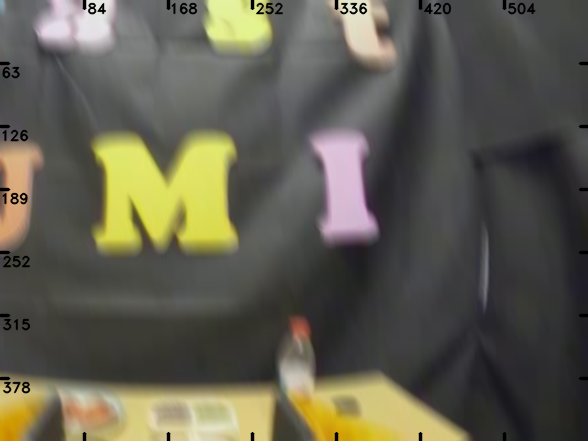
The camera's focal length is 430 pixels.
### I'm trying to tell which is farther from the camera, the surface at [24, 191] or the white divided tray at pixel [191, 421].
The surface at [24, 191]

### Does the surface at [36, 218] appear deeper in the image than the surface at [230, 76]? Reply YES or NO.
NO

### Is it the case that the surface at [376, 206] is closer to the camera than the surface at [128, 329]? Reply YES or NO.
NO

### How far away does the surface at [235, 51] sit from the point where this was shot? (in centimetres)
111.7 centimeters

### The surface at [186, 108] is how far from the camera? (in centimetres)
106.8 centimeters

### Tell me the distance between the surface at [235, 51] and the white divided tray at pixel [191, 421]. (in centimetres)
105.7 centimeters

